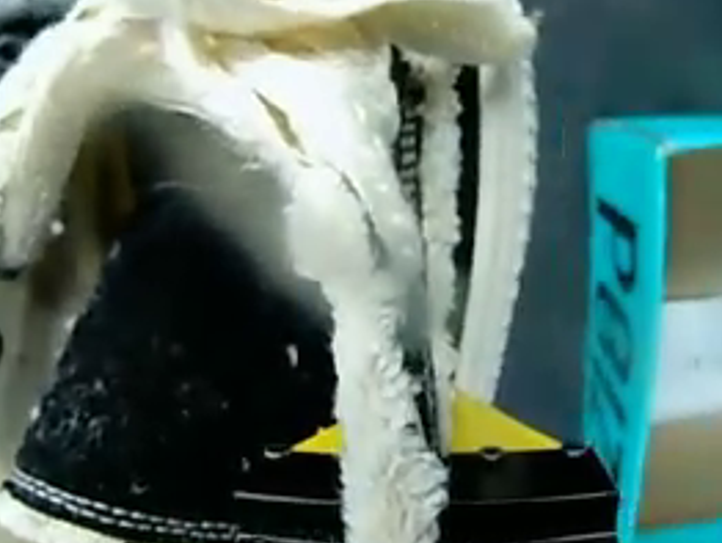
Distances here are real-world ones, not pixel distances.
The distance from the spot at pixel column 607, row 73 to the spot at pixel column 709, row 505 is 42.0 centimeters.
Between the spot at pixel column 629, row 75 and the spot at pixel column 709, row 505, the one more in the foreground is the spot at pixel column 629, row 75.
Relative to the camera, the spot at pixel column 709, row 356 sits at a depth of 42.5 centimeters.
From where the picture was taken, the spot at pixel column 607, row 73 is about 37.7 centimeters away.
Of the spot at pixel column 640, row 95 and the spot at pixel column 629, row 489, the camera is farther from the spot at pixel column 640, row 95.
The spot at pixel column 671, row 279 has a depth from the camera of 41.3 centimeters.
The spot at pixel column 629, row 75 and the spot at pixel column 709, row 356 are 24.5 centimeters apart.
